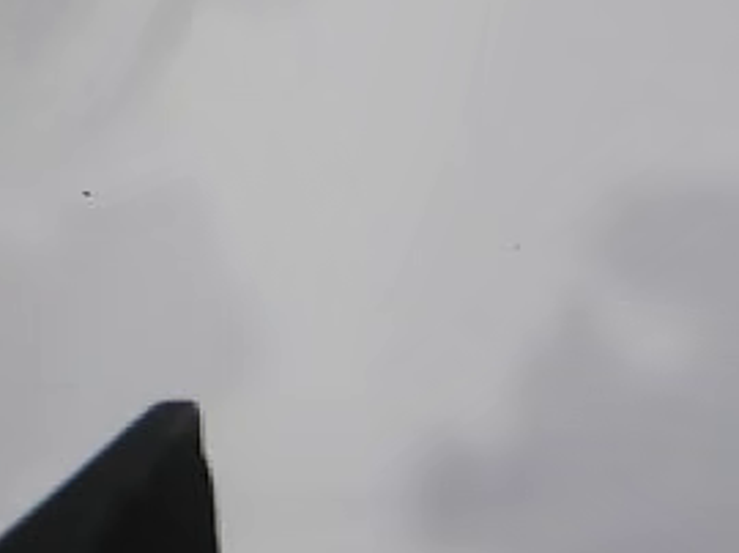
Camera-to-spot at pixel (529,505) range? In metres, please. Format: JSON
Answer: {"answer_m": 0.362}
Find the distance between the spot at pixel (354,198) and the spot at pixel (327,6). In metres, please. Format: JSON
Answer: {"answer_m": 0.080}
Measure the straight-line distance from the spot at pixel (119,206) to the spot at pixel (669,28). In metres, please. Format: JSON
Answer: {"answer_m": 0.192}
